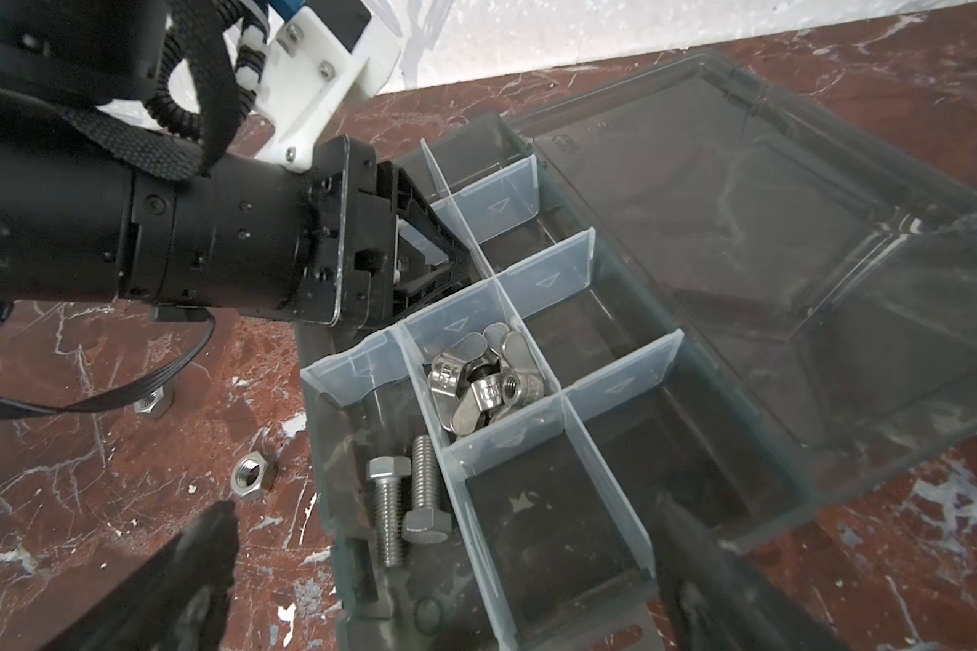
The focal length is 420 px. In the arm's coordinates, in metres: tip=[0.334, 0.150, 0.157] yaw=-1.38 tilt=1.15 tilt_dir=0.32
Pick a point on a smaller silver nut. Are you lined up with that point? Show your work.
Smaller silver nut: pixel (251, 480)
Going straight down, the gripper lands at: (515, 580)
Gap right in the image ~ -0.165 m
Gap up in the image ~ 0.056 m
Image right, in the arm's axes = (cos(yaw), sin(yaw)) = (cos(-1.38), sin(-1.38)) = (0.190, -0.982)
Image up, in the arm's axes = (-sin(yaw), cos(yaw)) = (0.982, 0.190)
Move = gap right * image right + gap up * image up = -0.165 * (0.190, -0.982) + 0.056 * (0.982, 0.190) = (0.024, 0.173) m
New position = tip + move = (0.334, 0.150) + (0.024, 0.173) = (0.358, 0.323) m
Distance to move = sqrt(0.024**2 + 0.173**2) = 0.175 m
Lined up (within 0.02 m)? 0.175 >= 0.02, so no
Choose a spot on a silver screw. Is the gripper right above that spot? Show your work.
Silver screw: pixel (390, 470)
Going straight down, the gripper lands at: (515, 580)
Gap right in the image ~ -0.058 m
Gap up in the image ~ 0.047 m
Image right, in the arm's axes = (cos(yaw), sin(yaw)) = (cos(-1.38), sin(-1.38)) = (0.190, -0.982)
Image up, in the arm's axes = (-sin(yaw), cos(yaw)) = (0.982, 0.190)
Move = gap right * image right + gap up * image up = -0.058 * (0.190, -0.982) + 0.047 * (0.982, 0.190) = (0.035, 0.066) m
New position = tip + move = (0.334, 0.150) + (0.035, 0.066) = (0.369, 0.216) m
Distance to move = sqrt(0.035**2 + 0.066**2) = 0.075 m
Lined up (within 0.02 m)? 0.075 >= 0.02, so no
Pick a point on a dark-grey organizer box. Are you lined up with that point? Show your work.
Dark-grey organizer box: pixel (776, 306)
Going straight down, the gripper lands at: (515, 580)
Gap right in the image ~ 0.171 m
Gap up in the image ~ 0.122 m
Image right, in the arm's axes = (cos(yaw), sin(yaw)) = (cos(-1.38), sin(-1.38)) = (0.190, -0.982)
Image up, in the arm's axes = (-sin(yaw), cos(yaw)) = (0.982, 0.190)
Move = gap right * image right + gap up * image up = 0.171 * (0.190, -0.982) + 0.122 * (0.982, 0.190) = (0.152, -0.145) m
New position = tip + move = (0.334, 0.150) + (0.152, -0.145) = (0.486, 0.005) m
Distance to move = sqrt(0.152**2 + (-0.145)**2) = 0.210 m
Lined up (within 0.02 m)? 0.210 >= 0.02, so no
